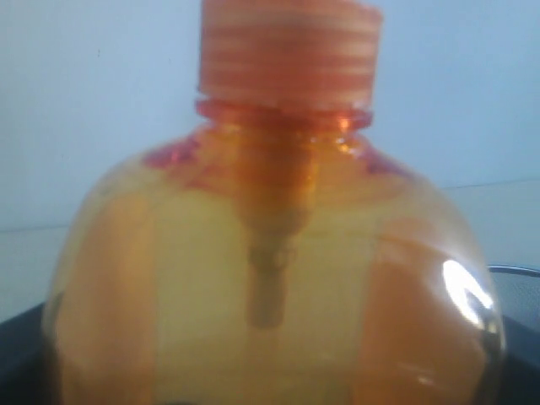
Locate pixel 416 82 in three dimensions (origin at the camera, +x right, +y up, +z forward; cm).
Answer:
(16.8, 11.5, 47.5)

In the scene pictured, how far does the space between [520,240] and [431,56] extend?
0.720 feet

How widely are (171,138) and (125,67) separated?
8.2cm

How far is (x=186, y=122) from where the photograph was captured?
433mm

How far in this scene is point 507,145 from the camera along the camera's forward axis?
1.812ft

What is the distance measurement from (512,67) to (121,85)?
444 millimetres

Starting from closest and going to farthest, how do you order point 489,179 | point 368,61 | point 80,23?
point 80,23, point 368,61, point 489,179

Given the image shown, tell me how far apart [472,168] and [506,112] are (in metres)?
0.079

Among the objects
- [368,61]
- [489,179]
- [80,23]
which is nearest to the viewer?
[80,23]

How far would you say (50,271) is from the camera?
1.251 ft

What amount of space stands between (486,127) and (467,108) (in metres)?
0.046

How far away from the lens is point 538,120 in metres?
0.546

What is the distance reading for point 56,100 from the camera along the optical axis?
39.3 cm

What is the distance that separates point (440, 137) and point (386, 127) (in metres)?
0.078

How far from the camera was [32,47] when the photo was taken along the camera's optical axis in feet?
1.216

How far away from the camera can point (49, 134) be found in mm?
404

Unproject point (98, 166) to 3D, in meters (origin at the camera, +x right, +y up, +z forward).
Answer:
(-0.174, 0.018, 0.428)

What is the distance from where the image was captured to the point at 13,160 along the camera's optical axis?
406mm

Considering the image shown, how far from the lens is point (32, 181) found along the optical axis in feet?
1.371

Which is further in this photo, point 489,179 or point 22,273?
point 489,179

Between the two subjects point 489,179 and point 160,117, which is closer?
point 160,117

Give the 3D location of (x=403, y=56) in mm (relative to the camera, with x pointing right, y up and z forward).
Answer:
(148, 140, 457)
